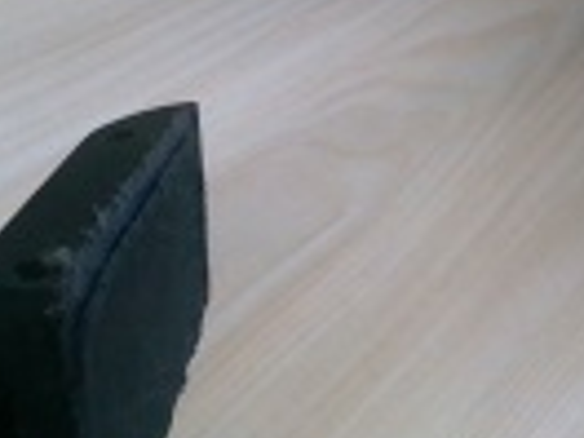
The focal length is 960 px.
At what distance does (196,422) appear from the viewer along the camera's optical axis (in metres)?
0.249

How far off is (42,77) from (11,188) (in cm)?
3.5

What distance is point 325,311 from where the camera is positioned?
272mm

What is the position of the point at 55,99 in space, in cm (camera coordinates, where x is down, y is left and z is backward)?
(-3.4, 6.5, -27.5)

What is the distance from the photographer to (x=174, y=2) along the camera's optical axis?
30.1 cm

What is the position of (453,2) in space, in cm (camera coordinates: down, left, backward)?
(-7.8, -5.8, -33.7)

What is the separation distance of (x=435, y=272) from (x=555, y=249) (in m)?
0.045

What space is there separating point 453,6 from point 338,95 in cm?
6.5

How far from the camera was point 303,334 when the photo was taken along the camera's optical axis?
0.876 feet

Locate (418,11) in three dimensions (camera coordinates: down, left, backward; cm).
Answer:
(-7.3, -4.4, -33.0)

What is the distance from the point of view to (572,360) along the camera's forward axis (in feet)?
0.947

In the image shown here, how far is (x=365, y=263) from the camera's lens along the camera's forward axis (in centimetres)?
28.2

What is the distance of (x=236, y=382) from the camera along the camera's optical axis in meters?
0.256

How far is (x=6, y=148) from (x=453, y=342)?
5.28 inches

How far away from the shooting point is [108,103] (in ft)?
0.916

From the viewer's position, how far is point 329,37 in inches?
12.33

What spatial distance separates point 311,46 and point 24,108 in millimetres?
92
